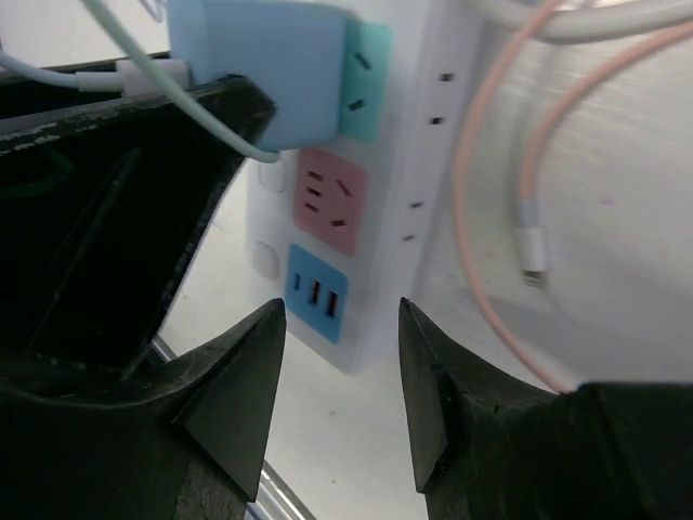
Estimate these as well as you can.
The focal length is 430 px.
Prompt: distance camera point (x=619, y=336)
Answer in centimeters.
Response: 12.9cm

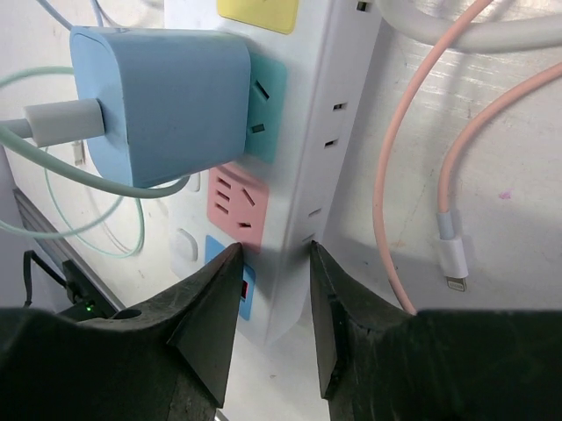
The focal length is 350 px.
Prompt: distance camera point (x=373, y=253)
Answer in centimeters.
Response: 14.1cm

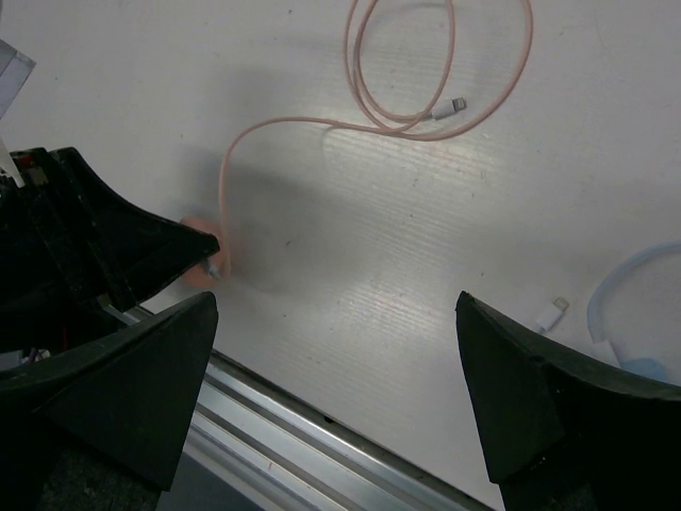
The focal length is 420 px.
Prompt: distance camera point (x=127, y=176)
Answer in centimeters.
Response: 40.4cm

